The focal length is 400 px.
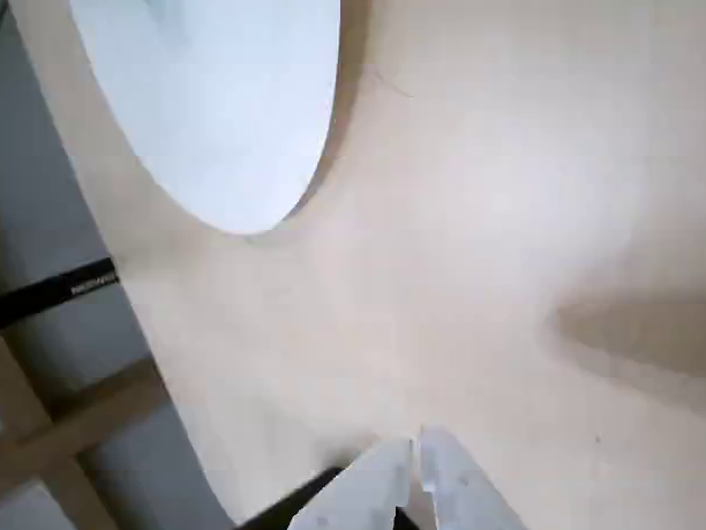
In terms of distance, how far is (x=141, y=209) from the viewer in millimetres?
169

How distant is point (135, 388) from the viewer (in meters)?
0.480

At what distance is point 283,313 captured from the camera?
0.427 feet

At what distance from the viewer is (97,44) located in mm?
122

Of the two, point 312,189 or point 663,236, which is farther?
point 312,189

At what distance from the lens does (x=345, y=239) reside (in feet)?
0.324

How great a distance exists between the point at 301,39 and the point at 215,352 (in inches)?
5.67

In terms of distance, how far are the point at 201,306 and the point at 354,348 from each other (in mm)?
89

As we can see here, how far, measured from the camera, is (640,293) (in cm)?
6.5

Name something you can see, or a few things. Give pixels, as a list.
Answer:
- plate (216,105)

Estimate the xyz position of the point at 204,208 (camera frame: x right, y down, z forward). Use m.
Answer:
(-0.047, -0.018, 0.125)

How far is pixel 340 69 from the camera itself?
8.2 cm

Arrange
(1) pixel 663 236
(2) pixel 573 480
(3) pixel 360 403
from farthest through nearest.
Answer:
(3) pixel 360 403
(2) pixel 573 480
(1) pixel 663 236

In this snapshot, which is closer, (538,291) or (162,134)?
(538,291)

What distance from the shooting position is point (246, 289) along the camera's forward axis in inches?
5.49

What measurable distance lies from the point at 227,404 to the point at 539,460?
0.155 meters

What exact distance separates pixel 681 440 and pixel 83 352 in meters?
0.560

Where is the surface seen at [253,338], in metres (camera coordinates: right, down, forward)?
(-0.039, 0.029, 0.151)
